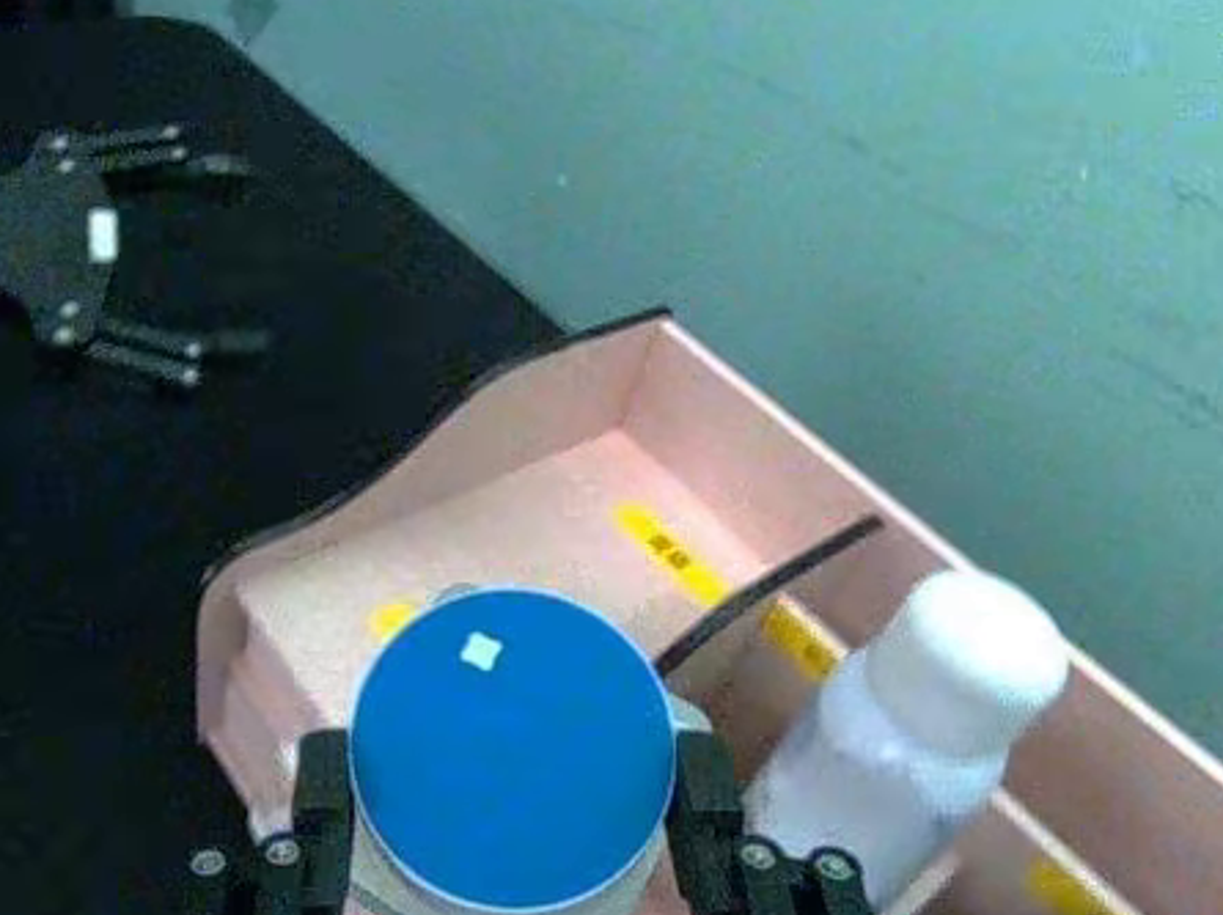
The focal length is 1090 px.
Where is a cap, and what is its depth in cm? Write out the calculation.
Location: (968, 663)
Edges: (906, 730), (1029, 596)
Span in pixels = √((1029 - 906)² + (730 - 596)²) = 182 px
Physical span ≈ 4.0 cm
Distance from the camera = focal length × physical span / span in pixels = 1090 × 4.0 / 182 = 24.0 cm
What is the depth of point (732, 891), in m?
0.138
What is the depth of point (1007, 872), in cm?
28.3
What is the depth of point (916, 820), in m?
0.246
